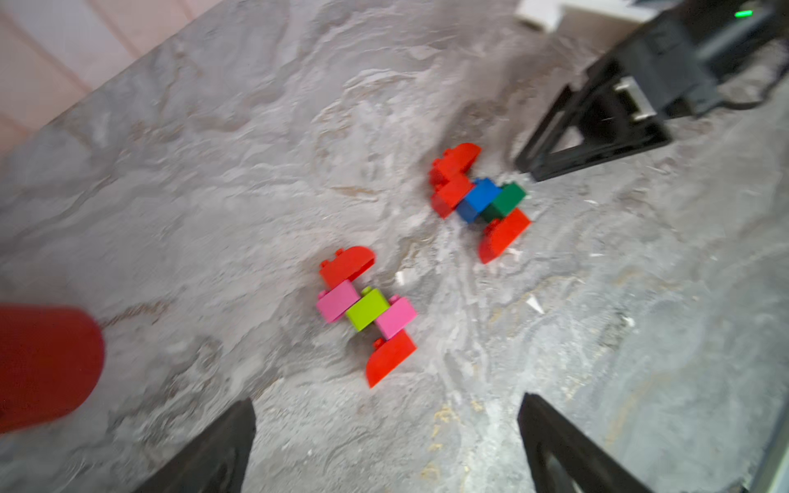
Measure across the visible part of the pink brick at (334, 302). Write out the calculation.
Physical size ≈ 3.3 cm
Endpoints: (320, 312), (354, 289)
Apparent size = √((354 − 320)² + (312 − 289)²) = 41 px
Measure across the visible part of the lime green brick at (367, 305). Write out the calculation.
Physical size ≈ 3.3 cm
Endpoints: (349, 320), (382, 294)
Apparent size = √((382 − 349)² + (320 − 294)²) = 42 px
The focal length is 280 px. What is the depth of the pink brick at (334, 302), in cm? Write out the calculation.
Distance from the camera = focal length × physical size / apparent size = 280 × 3.3 / 41 = 22.5 cm
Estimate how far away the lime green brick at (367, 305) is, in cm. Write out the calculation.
Distance from the camera = focal length × physical size / apparent size = 280 × 3.3 / 42 = 22.0 cm
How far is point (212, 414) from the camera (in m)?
0.234
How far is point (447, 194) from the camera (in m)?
0.257
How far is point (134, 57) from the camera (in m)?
0.306
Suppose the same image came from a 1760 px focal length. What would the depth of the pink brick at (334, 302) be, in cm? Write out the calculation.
Distance from the camera = focal length × physical size / apparent size = 1760 × 3.3 / 41 = 141.7 cm
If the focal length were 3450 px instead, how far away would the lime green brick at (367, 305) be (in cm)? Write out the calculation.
Distance from the camera = focal length × physical size / apparent size = 3450 × 3.3 / 42 = 271.1 cm
